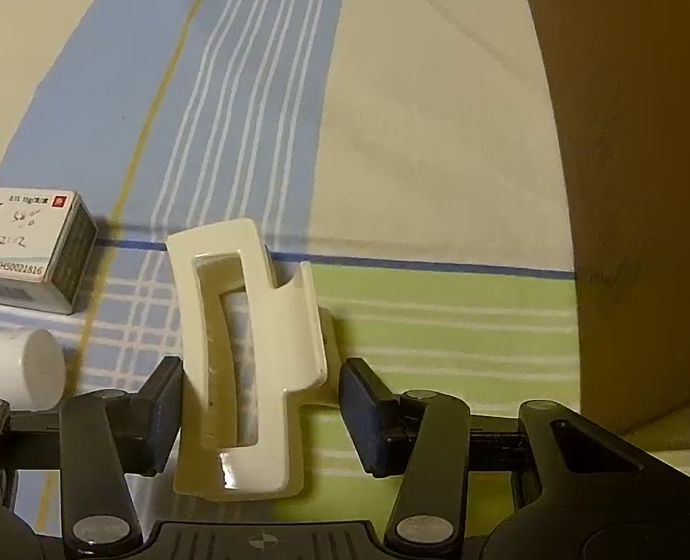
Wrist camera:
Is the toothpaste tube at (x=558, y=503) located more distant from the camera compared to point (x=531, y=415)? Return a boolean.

Not in the image.

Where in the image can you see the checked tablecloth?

(x=411, y=74)

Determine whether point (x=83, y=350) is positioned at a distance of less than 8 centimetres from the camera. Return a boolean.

False

